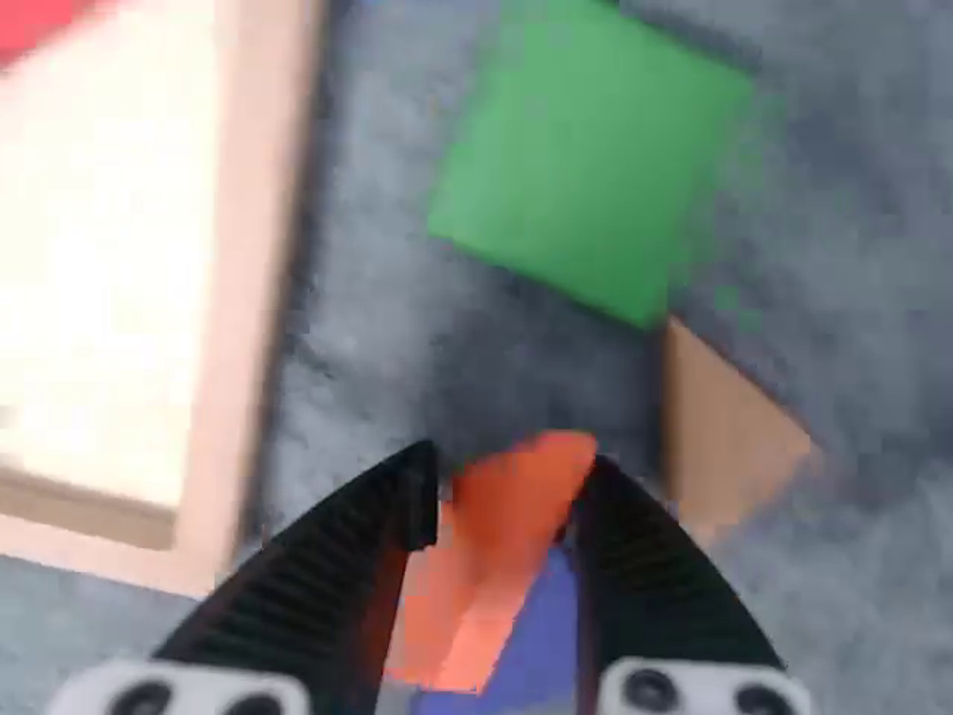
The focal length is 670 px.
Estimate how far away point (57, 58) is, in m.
0.09
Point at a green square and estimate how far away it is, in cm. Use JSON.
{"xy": [596, 164], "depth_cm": 8.9}
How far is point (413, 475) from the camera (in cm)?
11.1
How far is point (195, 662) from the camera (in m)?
0.08
